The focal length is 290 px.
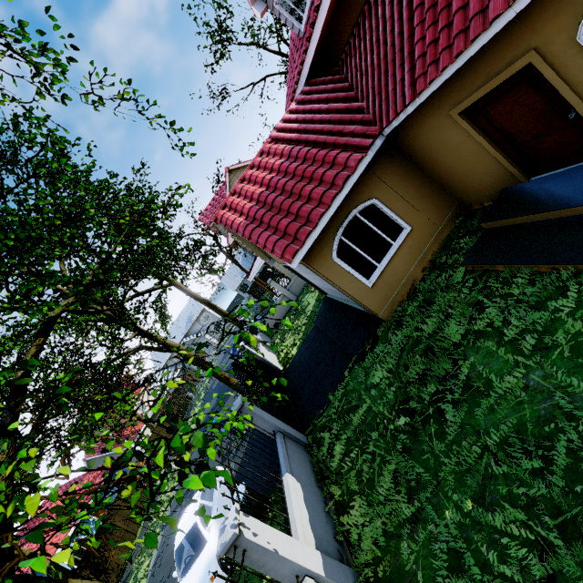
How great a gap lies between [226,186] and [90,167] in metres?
14.9

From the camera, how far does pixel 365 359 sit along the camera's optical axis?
7828 millimetres

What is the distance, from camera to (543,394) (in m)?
3.96

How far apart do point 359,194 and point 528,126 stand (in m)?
3.53

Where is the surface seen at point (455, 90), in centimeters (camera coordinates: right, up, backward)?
(302, 369, -535)

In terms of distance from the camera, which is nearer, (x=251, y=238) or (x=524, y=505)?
(x=524, y=505)

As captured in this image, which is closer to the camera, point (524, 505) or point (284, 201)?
point (524, 505)

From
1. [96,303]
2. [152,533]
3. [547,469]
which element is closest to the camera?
[152,533]

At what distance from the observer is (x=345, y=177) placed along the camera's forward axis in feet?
23.1

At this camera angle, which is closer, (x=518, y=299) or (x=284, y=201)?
(x=518, y=299)

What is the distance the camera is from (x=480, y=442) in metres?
4.40

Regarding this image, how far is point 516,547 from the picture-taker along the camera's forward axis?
10.4 feet

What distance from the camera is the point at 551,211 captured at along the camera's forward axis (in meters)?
5.14

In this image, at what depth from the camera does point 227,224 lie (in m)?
9.38

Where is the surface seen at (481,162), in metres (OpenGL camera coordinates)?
(4.20, 2.85, -6.45)

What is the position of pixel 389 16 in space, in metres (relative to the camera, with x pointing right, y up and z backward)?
(2.07, 5.82, -6.17)

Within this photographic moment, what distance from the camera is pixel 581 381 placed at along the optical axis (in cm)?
367

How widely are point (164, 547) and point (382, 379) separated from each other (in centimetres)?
1479

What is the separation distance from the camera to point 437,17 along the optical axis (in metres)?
4.84

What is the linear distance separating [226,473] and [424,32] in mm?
7233

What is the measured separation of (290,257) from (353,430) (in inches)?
173

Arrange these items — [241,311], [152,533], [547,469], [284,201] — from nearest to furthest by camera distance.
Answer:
[152,533]
[241,311]
[547,469]
[284,201]

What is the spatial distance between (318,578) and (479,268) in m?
6.33
